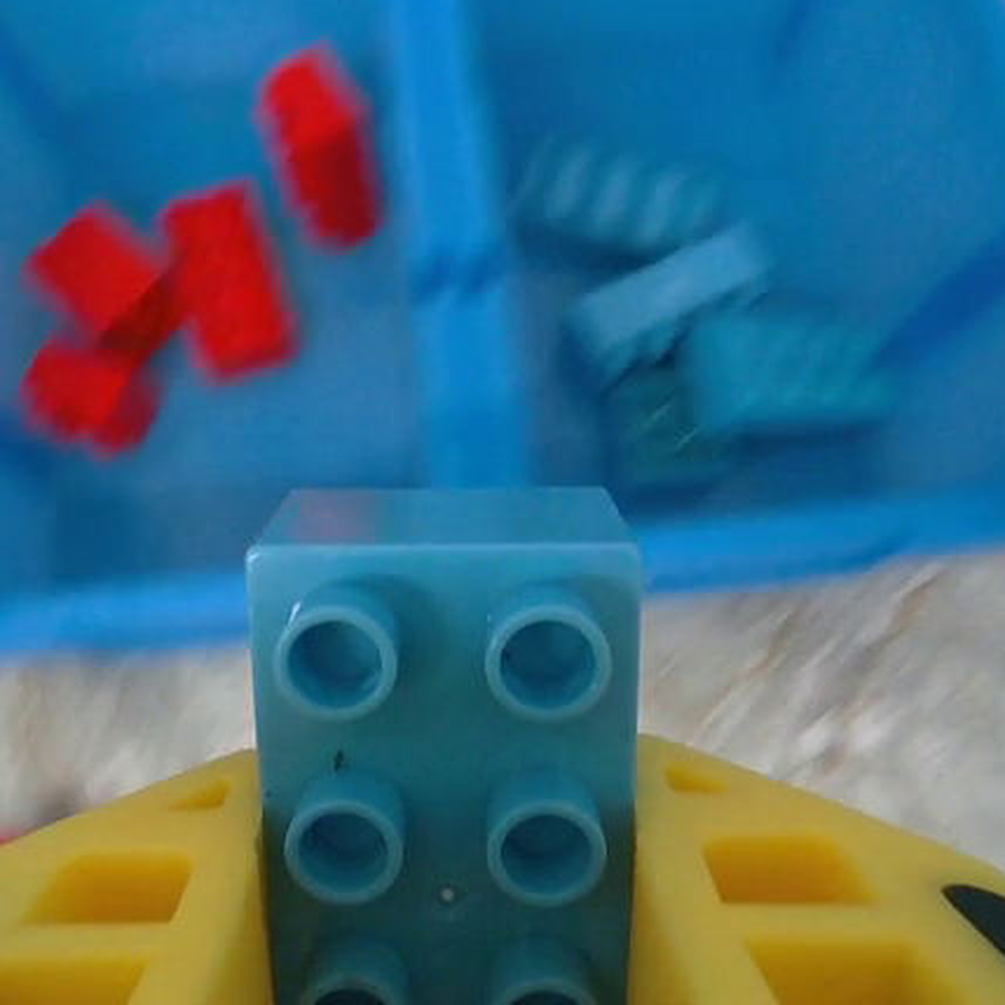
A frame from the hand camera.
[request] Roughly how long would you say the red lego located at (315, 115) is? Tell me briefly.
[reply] 69 mm, roughly.
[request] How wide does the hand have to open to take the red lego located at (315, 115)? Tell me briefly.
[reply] 30 mm wide.
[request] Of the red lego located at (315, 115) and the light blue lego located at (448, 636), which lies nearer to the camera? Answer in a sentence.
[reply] The nearer one is the light blue lego.
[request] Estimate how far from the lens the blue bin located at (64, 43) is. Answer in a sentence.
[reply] Its depth is about 335 mm.
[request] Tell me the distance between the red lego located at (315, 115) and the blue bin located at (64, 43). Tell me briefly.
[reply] About 122 mm, straight-line.
